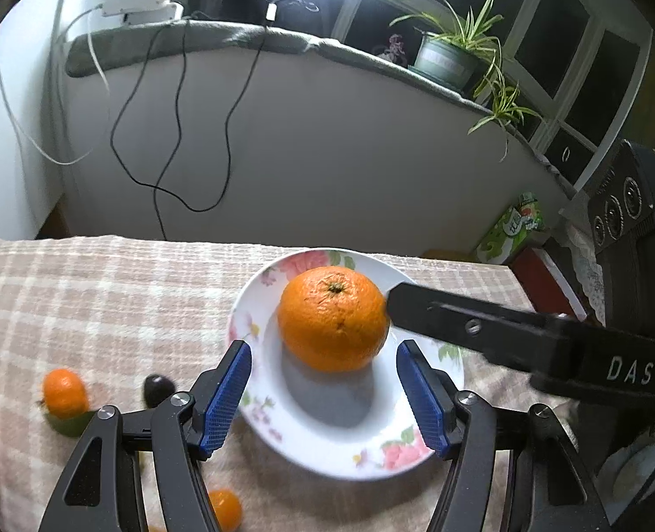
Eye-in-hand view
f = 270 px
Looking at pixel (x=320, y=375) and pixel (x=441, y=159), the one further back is pixel (x=441, y=159).
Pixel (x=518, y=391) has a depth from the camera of 9.2 inches.
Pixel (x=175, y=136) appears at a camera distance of 14.6 inches.
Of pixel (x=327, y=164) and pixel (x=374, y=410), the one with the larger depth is pixel (x=327, y=164).
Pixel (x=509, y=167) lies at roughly 24.1 inches from the camera.
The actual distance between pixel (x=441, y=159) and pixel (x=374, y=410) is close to 22.5 inches.
